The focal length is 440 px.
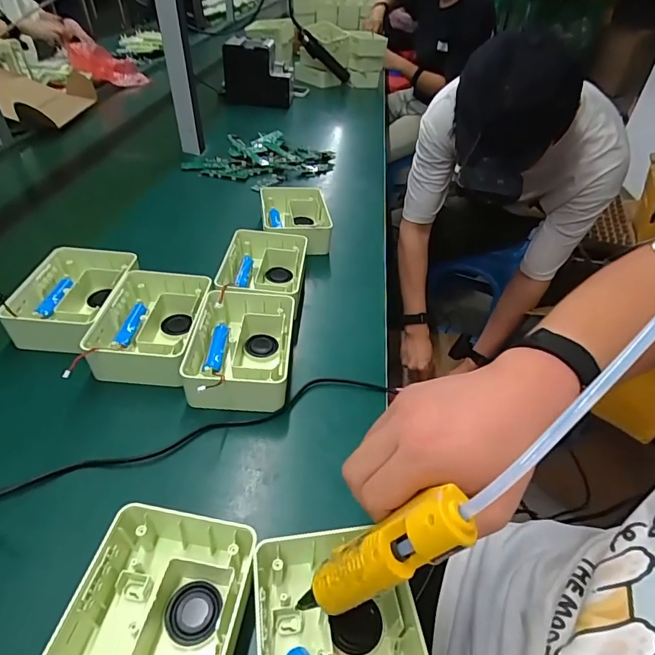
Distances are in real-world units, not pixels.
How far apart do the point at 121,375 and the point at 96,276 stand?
17.0 cm

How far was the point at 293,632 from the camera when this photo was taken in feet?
1.010

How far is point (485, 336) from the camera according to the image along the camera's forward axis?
1.029 metres

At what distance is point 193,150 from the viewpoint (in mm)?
941

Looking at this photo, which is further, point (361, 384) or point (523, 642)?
point (361, 384)

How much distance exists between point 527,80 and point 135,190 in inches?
32.60

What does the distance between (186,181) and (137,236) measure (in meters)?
0.211

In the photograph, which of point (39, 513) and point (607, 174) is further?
point (607, 174)

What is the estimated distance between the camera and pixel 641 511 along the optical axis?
12.59 inches

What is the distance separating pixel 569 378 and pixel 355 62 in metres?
1.483

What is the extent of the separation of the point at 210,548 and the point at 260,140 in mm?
883

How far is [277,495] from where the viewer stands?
385 millimetres

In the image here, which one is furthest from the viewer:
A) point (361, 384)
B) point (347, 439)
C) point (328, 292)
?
point (328, 292)

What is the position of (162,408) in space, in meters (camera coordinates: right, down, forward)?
(-0.173, 0.085, 0.456)

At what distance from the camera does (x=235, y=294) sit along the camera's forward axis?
1.733 ft

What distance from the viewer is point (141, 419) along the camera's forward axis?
1.480ft

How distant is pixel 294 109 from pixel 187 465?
1170 millimetres

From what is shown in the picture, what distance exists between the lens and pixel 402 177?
229.1 cm

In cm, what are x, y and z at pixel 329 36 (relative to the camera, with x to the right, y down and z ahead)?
(0.7, -92.4, 138.3)

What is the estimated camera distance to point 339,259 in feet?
2.338

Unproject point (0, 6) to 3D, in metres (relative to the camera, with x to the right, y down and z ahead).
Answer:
(-1.222, -1.198, 1.625)

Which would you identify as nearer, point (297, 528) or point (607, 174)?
point (297, 528)

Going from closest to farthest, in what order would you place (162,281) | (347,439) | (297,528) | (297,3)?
(297,528), (347,439), (162,281), (297,3)
